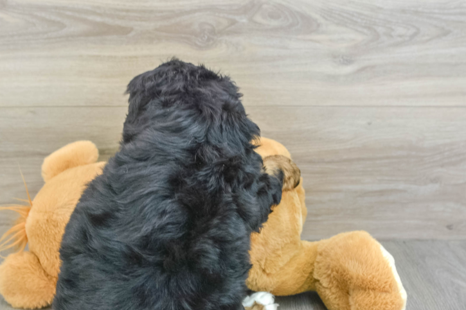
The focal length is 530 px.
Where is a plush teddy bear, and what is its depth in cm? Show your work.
Location: (272, 250)
Endpoints: (2, 208), (398, 279)
Size in pixels = sqrt((398 - 2)^2 + (279 - 208)^2) = 402 px
Actual size ≈ 46.0 cm
Depth = focal length * actual size / size in pixels = 530 * 46.0 / 402 = 60.6 cm
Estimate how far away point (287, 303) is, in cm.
65.1
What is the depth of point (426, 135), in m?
0.710
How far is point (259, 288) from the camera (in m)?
0.618
